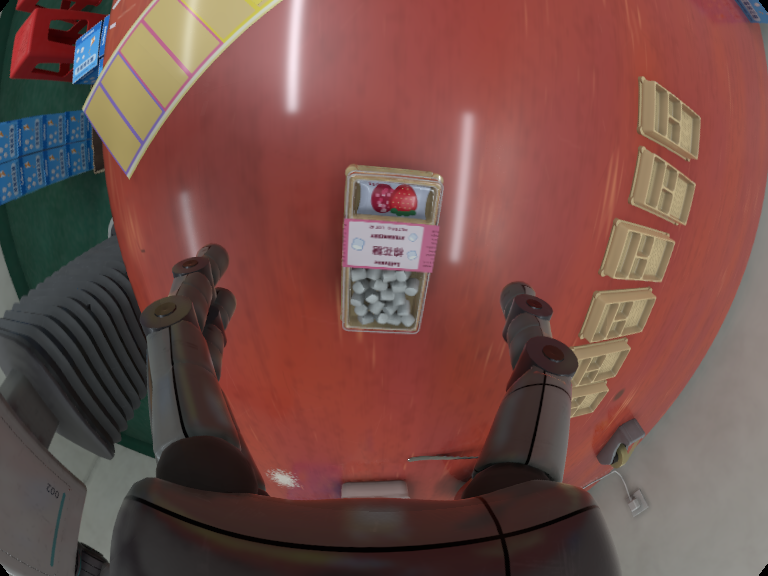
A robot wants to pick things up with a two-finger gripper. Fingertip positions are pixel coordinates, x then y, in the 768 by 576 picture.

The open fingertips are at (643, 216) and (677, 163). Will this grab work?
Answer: Yes

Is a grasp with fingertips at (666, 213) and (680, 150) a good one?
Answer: No

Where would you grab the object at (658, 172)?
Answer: [[654, 221], [668, 157]]

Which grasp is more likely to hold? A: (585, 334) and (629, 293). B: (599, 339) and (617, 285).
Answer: B

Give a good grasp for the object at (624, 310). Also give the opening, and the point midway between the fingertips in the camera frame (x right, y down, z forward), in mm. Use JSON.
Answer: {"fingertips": [[593, 343], [616, 281]], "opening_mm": 87, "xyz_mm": [258, 31, 261]}

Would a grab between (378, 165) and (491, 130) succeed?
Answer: No

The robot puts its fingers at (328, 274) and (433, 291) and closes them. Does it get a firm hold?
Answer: Yes

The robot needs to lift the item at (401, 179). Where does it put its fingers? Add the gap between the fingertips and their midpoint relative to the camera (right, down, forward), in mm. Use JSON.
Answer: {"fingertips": [[330, 244], [438, 252]], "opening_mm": 81, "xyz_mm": [1, -29, 208]}

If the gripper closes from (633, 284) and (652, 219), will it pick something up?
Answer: Yes

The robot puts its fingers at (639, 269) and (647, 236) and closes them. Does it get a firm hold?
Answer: No

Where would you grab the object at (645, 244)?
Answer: [[627, 282], [647, 218]]

